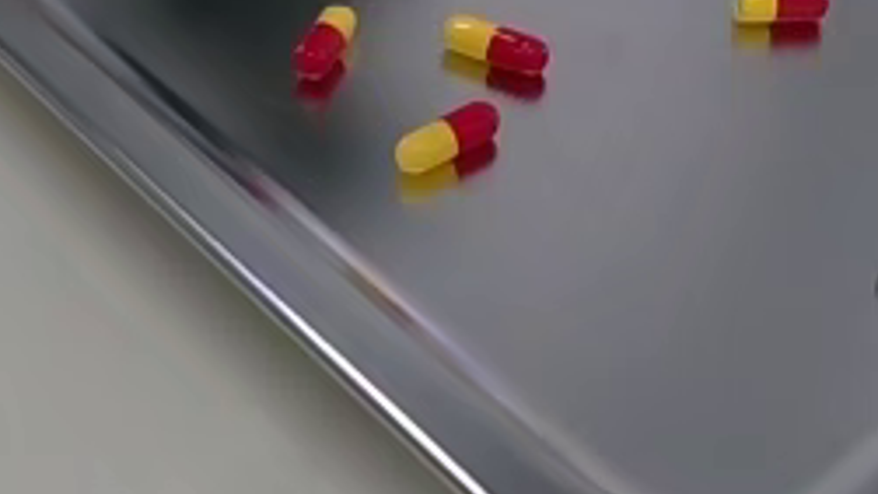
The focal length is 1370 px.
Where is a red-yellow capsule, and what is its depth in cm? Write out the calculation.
Position in the image: (463, 131)
Endpoints: (396, 162), (498, 115)
Apparent span = √((498 - 396)² + (162 - 115)²) = 112 px
Actual span ≈ 2.0 cm
Depth = focal length · actual span / apparent span = 1370 · 2.0 / 112 = 24.5 cm
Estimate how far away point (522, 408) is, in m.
0.202
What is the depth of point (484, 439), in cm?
17.3
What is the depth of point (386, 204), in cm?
23.4
